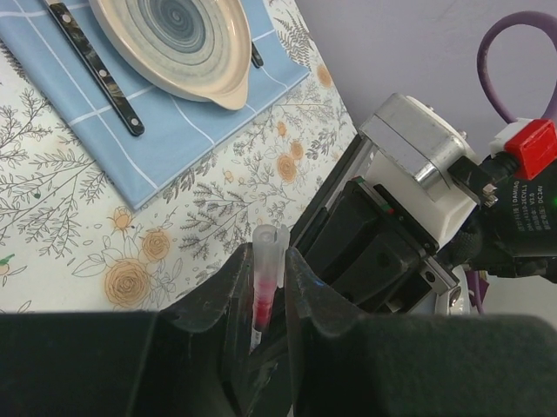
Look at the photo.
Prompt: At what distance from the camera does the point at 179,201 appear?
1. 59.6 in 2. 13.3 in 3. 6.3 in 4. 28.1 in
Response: 2

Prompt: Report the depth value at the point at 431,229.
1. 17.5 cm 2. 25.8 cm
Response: 1

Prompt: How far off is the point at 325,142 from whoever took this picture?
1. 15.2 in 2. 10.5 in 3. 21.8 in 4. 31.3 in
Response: 3

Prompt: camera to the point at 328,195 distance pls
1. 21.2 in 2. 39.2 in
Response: 1

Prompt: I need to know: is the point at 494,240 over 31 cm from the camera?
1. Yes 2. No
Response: 2

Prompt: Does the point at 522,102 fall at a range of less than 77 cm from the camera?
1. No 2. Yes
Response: 2

